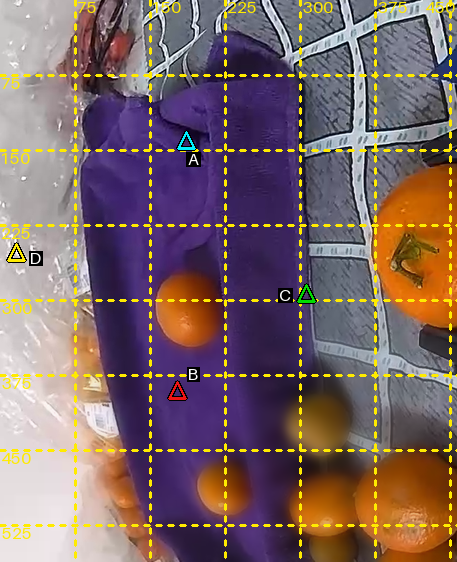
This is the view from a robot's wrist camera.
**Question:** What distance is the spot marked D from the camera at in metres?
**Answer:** 0.36 metres

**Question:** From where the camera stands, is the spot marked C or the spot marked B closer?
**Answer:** the spot marked C

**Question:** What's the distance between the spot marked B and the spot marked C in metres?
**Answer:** 0.17 metres

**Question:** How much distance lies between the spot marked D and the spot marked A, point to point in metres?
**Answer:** 0.23 metres

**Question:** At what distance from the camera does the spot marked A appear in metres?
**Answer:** 0.22 metres

